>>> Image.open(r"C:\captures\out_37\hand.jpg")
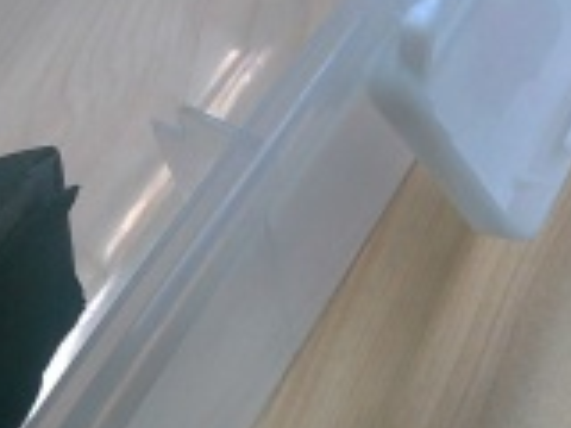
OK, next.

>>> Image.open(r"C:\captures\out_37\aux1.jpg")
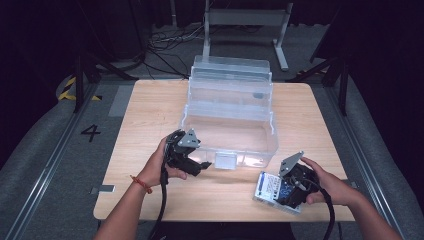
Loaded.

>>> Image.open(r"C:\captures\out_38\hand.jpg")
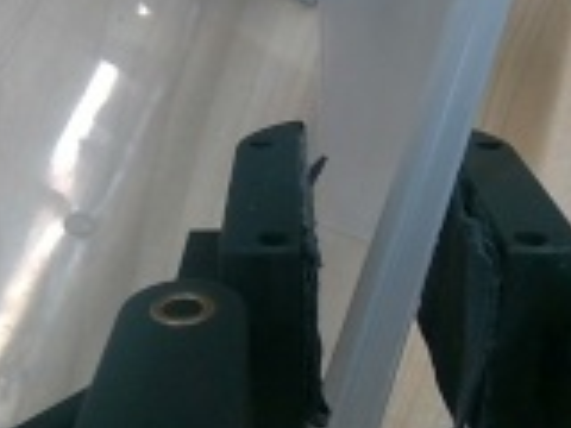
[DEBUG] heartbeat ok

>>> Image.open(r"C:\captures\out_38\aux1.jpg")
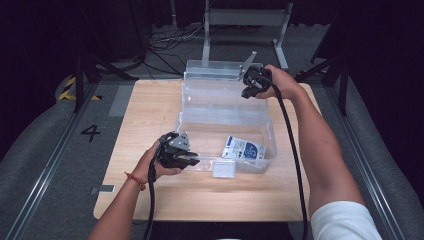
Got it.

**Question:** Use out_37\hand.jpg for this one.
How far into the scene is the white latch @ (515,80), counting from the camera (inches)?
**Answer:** About 6.0 inches from the camera.

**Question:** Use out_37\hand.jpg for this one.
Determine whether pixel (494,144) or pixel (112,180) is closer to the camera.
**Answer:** Pixel (494,144), I think.

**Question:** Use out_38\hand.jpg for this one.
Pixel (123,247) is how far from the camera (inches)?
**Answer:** It's about 7.1 inches away.

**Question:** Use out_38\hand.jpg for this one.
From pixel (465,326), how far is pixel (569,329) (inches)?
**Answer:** Best guess: 0.5 inches.

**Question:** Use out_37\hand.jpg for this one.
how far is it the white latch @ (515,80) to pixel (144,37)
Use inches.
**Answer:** The distance is about 5.3 inches.

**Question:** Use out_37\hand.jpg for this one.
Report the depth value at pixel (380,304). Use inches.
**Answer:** Maybe 7.9 inches.

